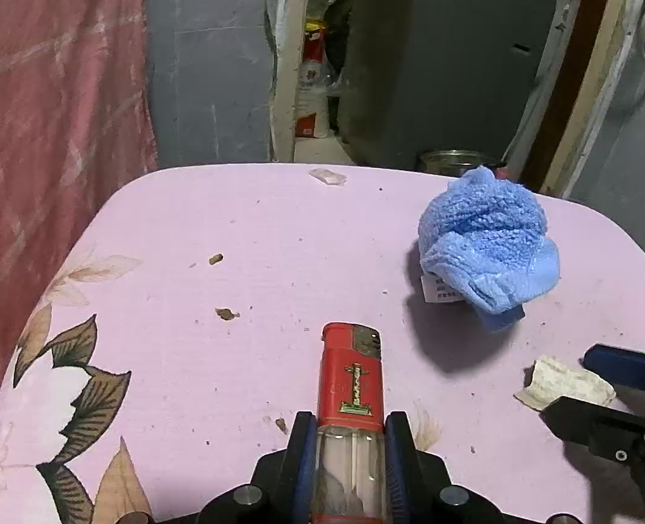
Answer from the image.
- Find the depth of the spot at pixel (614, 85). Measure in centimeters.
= 63.8
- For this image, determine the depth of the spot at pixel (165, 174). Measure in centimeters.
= 25.0
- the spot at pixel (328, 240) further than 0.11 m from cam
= Yep.
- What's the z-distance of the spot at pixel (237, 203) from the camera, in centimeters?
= 22.4
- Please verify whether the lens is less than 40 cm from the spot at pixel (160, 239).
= Yep.
